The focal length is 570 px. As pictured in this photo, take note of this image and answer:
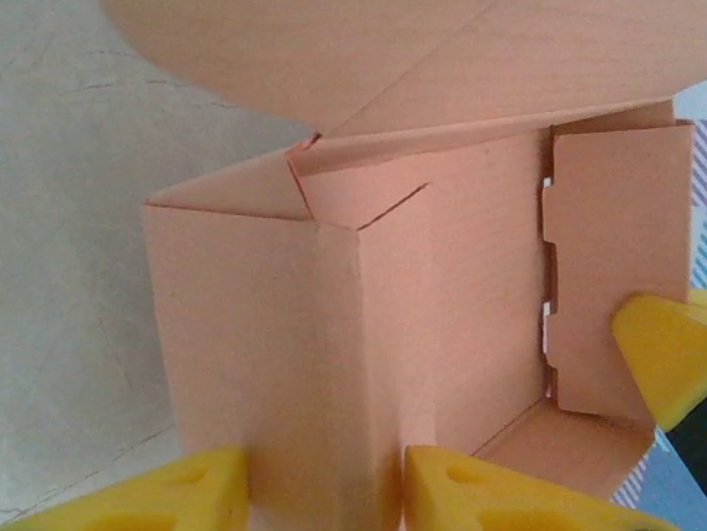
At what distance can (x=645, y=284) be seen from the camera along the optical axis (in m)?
0.187

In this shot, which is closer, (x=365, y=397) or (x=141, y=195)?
(x=365, y=397)

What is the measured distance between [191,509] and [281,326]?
2.7cm

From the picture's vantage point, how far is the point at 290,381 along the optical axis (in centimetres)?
8.4

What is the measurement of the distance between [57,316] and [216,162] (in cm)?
5.4

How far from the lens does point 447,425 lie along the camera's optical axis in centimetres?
17.4

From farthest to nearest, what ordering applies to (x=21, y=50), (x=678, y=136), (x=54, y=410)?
(x=678, y=136) > (x=54, y=410) > (x=21, y=50)

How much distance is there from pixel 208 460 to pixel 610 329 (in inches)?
6.15

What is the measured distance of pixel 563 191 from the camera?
193 mm

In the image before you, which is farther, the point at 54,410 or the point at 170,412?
the point at 170,412

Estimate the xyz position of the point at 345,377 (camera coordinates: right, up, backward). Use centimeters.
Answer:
(-0.1, -1.6, -8.1)

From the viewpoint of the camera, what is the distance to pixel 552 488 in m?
0.075

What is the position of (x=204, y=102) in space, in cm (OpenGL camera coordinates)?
(-3.7, 4.0, -13.8)

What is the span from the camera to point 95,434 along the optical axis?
13.2cm

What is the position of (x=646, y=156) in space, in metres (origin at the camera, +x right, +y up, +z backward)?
(0.089, 0.033, -0.177)

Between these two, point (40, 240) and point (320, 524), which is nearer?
point (320, 524)

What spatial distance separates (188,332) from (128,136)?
5.4 centimetres

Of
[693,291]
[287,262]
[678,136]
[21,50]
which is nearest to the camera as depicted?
[287,262]

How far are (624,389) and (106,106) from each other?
18.1 cm

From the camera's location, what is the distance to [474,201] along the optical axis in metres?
0.169

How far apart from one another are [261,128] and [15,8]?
0.068 m

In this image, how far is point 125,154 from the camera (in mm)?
123

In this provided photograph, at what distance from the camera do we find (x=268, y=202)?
8.1cm
